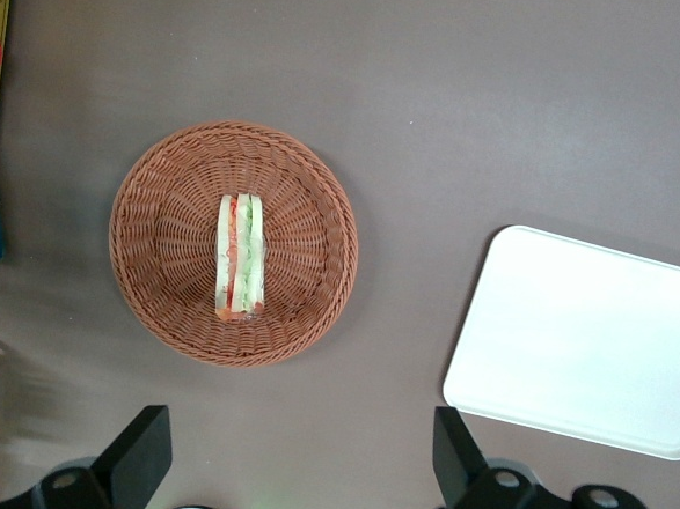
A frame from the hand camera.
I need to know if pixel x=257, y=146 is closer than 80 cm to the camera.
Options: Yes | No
Yes

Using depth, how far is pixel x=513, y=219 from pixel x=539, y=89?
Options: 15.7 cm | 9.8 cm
15.7 cm

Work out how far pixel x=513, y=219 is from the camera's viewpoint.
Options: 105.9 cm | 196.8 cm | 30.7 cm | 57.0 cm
57.0 cm

